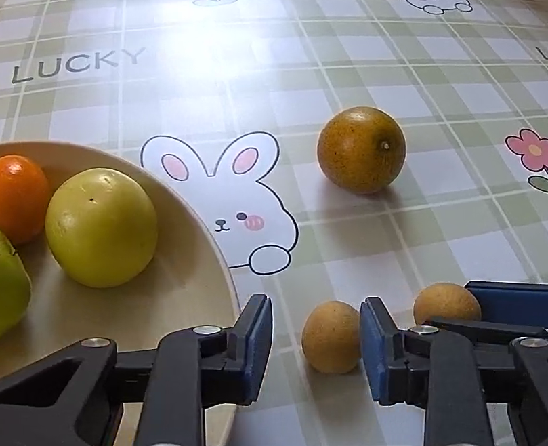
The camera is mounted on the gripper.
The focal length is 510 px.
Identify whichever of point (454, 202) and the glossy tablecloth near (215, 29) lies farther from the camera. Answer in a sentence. The glossy tablecloth near (215, 29) sits farther back.
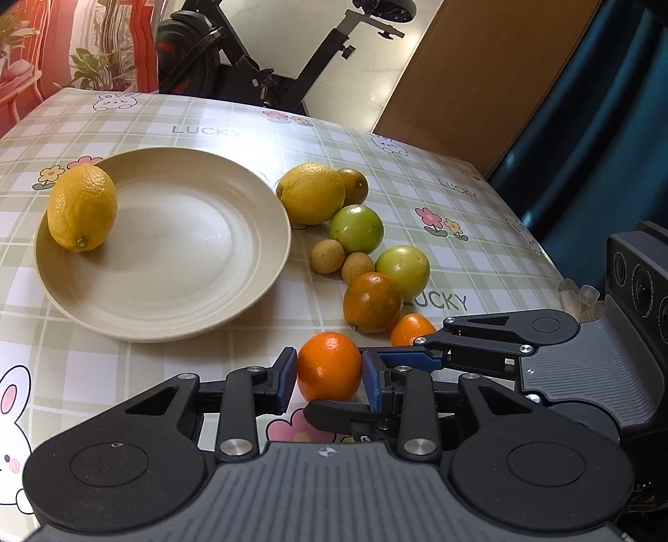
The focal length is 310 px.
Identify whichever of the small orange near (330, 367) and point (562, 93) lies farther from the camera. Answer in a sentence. Point (562, 93) sits farther back.
